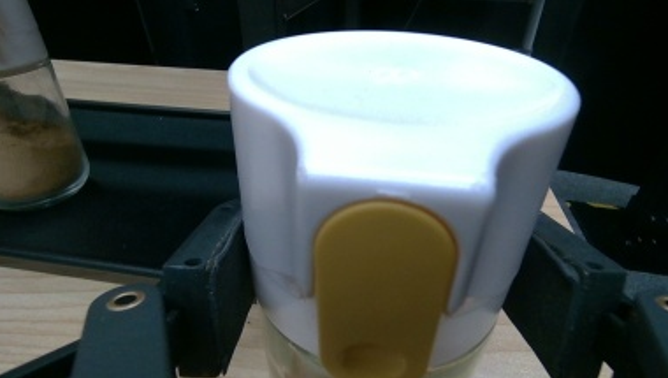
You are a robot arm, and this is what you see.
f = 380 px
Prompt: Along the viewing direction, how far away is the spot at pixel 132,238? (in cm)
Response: 16.7 cm

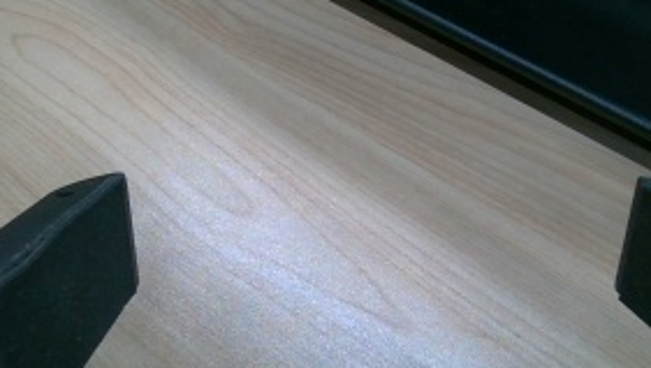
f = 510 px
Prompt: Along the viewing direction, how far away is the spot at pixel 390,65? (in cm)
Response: 25.5 cm

